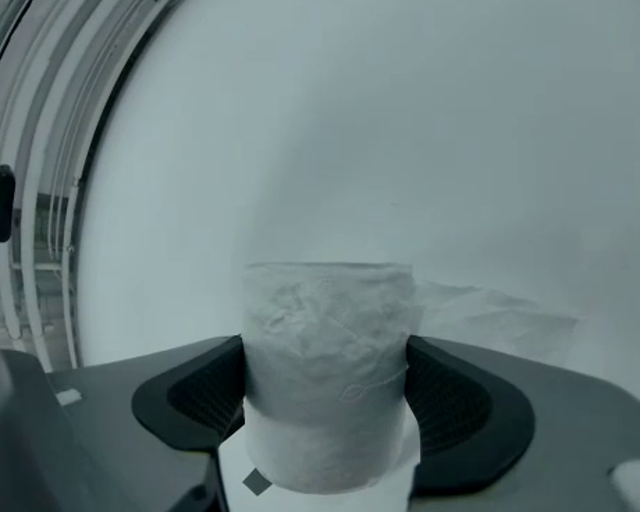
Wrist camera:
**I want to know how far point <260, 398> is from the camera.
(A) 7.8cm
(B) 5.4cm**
(A) 7.8cm

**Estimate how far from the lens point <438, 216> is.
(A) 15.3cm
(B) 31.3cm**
(A) 15.3cm

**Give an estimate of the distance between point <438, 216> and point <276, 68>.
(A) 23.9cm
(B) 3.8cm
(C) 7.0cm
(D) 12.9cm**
(A) 23.9cm

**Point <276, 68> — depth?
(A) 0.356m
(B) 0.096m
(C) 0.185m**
(C) 0.185m

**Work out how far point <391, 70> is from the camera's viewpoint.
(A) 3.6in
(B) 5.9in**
(B) 5.9in

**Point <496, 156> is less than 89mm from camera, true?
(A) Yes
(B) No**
(B) No

